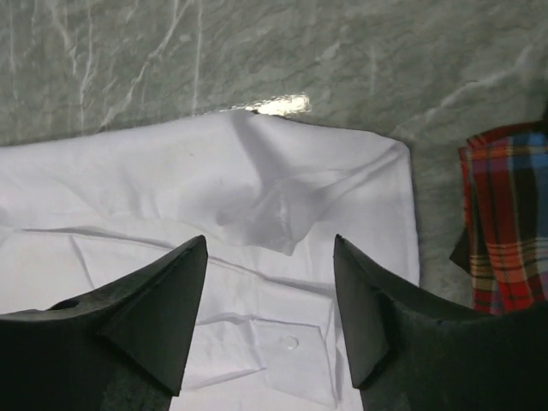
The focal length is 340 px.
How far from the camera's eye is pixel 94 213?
0.955ft

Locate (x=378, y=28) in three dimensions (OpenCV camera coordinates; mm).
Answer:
(59, -105, 201)

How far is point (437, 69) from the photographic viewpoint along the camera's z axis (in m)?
0.196

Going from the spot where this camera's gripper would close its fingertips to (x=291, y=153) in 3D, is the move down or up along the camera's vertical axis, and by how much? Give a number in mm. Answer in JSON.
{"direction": "up", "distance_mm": 53}

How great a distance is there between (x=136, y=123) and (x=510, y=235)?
267mm

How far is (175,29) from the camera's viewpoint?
0.240 metres

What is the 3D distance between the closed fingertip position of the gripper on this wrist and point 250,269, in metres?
0.123

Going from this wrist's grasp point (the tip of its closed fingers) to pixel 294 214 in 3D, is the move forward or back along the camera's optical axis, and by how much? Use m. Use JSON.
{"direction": "forward", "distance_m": 0.094}

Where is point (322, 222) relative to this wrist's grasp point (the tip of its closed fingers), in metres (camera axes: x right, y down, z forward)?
(0.035, -0.005, 0.090)

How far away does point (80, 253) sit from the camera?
0.312 m

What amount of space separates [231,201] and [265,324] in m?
0.101

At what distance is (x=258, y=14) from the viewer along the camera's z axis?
0.723 feet

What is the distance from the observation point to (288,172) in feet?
0.778

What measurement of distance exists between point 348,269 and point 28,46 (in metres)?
0.330

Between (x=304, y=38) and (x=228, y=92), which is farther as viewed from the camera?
(x=228, y=92)

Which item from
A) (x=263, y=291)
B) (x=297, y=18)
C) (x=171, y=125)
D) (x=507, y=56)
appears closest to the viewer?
(x=507, y=56)

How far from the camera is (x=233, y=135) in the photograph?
9.06 inches

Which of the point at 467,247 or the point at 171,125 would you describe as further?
the point at 171,125

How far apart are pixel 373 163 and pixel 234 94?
0.108 metres

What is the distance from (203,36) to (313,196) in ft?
0.448

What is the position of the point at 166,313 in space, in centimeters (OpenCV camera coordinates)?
(-3.4, 3.3, 10.0)

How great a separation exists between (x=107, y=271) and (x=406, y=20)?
310mm

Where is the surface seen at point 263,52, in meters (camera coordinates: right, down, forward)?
(-0.012, -0.102, 0.225)

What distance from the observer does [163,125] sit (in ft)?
0.785

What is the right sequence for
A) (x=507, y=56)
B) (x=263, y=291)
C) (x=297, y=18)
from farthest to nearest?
(x=263, y=291) → (x=297, y=18) → (x=507, y=56)

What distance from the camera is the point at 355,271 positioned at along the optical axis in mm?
104

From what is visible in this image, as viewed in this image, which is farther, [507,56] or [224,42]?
[224,42]
